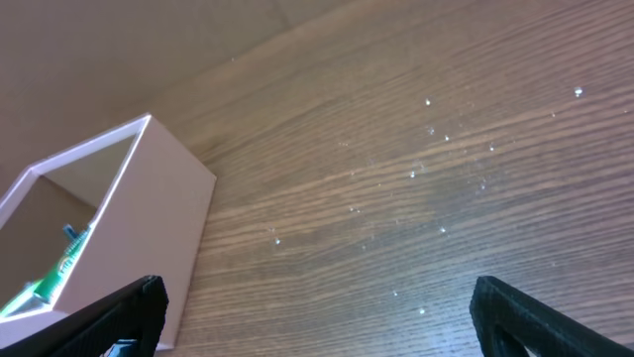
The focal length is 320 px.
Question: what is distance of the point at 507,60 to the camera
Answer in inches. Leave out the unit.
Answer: 11.9

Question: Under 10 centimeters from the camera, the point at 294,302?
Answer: No

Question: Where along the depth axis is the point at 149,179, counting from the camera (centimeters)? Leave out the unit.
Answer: 28.3

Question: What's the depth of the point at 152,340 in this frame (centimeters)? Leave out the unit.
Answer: 8.9

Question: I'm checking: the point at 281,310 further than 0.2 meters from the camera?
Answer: Yes

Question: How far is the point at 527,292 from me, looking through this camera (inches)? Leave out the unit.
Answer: 7.3

